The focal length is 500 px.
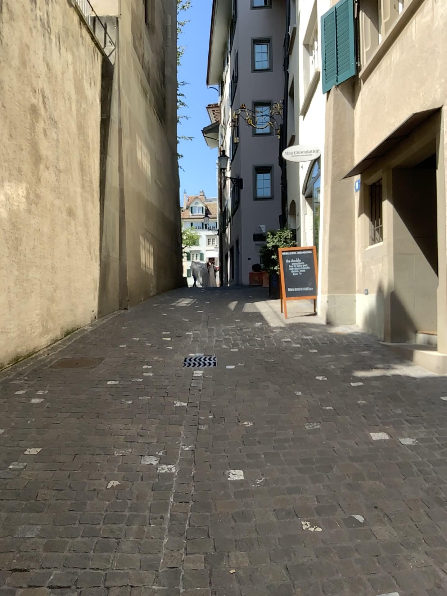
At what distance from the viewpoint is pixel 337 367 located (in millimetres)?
4891

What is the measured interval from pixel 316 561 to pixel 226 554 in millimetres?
384

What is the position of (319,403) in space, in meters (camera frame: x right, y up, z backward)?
(0.75, -0.84, -3.96)

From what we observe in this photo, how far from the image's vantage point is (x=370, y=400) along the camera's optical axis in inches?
155

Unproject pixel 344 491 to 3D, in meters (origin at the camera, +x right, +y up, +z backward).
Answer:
(0.63, -1.02, -2.61)

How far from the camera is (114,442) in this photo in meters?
3.26

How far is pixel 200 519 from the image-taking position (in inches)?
94.9

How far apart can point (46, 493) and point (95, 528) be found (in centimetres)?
45

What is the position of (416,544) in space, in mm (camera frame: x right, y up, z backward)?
(829, -1071, -2160)

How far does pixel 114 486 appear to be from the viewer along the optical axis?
2689 mm

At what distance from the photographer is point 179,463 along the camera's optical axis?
2.99 m

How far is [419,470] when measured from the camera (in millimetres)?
2807

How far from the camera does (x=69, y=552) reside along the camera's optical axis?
2150 millimetres

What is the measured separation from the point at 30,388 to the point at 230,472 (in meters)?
2.26

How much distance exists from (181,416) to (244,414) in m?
0.47

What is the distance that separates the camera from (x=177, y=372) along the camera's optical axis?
4.88 meters
